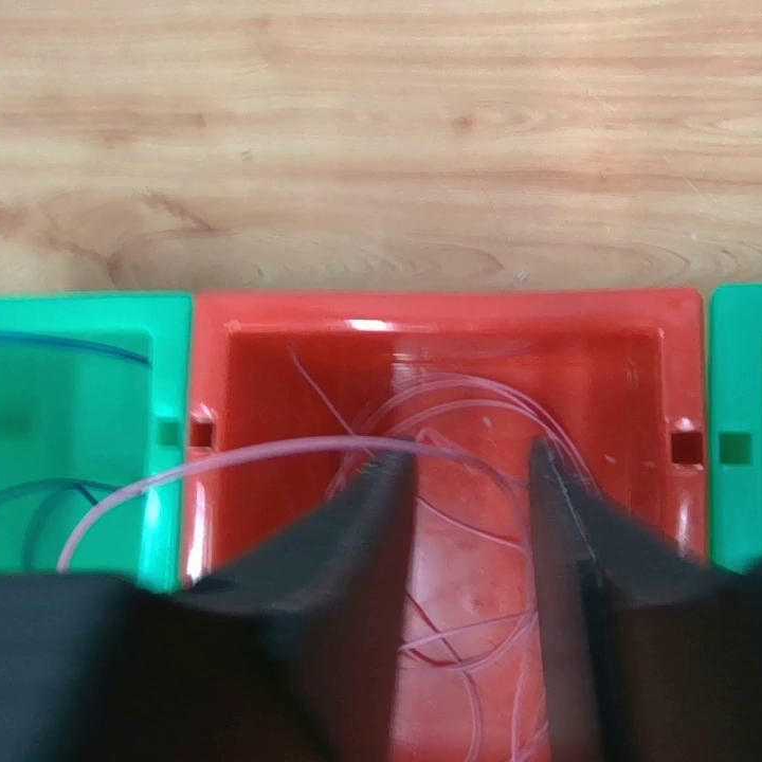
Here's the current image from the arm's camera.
Operator: Exercise: find the lateral displacement from the fingertips to the red plastic bin at (599, 350). Roughly is fine.
Robot: right: 32 millimetres
Operator: Robot, how far forward along the approach axis is the green plastic bin at (16, 414) from your fingertips? Roughly is fine.
Robot: roughly 62 millimetres
Operator: If the hand keeps moving straight where it points, how far until the fingertips are level with the red plastic bin at (599, 350)? Roughly is fine.
Robot: roughly 28 millimetres
Operator: lateral offset of the green plastic bin at (16, 414) from the end effector's fingertips. Roughly is fine.
Robot: left: 163 millimetres
